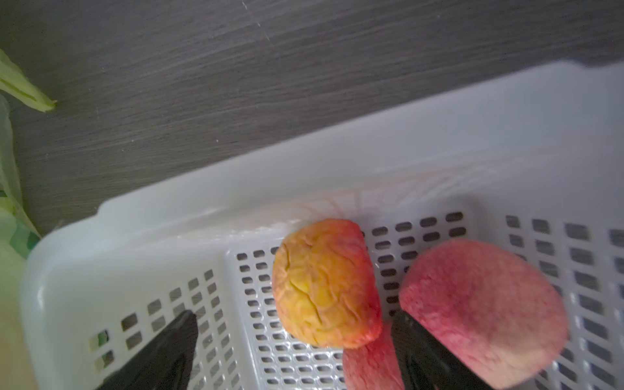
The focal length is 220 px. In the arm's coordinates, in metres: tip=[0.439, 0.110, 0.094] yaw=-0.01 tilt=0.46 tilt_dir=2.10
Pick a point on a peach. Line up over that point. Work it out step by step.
Peach: pixel (328, 305)
Going straight down, the gripper lands at: (307, 306)
Offset right in the image ≈ 0.009 m
Offset up in the image ≈ 0.001 m
Image right, in the arm's axes = (cos(yaw), sin(yaw)) = (cos(-0.01), sin(-0.01)) = (1.000, -0.010)
Image up, in the arm's axes = (-sin(yaw), cos(yaw)) = (0.010, 1.000)
Move = offset right · image right + offset up · image up = 0.009 · (1.000, -0.010) + 0.001 · (0.010, 1.000) = (0.009, 0.001) m
Goal = tip + move = (0.439, 0.110) + (0.009, 0.001) = (0.448, 0.111) m
Distance to move = √(0.009² + 0.001²) = 0.009 m
Already lined up (within 0.02 m)? 0.009 < 0.02, so yes
